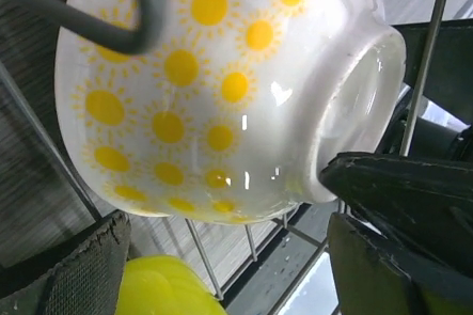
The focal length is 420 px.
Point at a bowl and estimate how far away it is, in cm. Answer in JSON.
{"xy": [218, 66], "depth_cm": 9.3}
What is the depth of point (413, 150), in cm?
42.5
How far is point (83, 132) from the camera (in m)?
0.104
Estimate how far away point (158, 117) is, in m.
0.099
